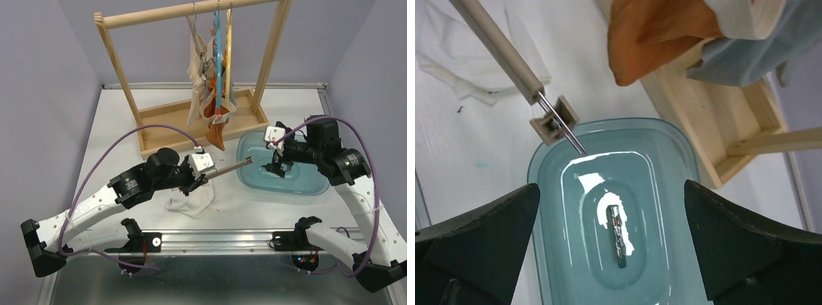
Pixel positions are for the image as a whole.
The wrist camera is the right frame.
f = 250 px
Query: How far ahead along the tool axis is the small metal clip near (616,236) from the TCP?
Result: It's 3.3 inches.
